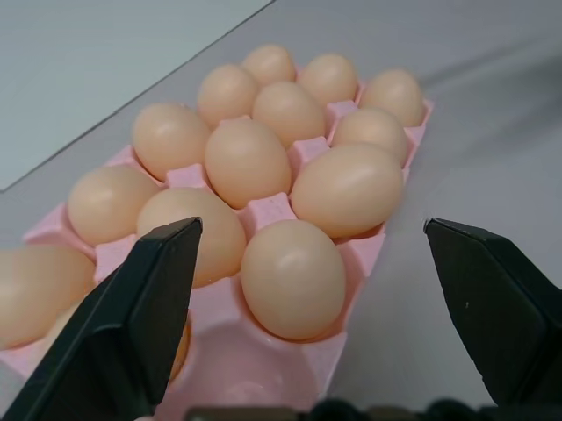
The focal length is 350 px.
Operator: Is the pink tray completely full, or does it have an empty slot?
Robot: The pink tray has an empty slot at its near end.
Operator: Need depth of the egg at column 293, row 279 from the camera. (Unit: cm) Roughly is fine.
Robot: 11 cm
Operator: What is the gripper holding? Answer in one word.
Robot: Nothing
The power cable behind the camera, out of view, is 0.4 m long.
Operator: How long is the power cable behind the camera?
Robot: 0.4 m long
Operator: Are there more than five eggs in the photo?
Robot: Yes, there are more than five eggs.
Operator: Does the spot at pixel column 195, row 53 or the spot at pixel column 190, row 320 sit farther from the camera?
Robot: the spot at pixel column 195, row 53
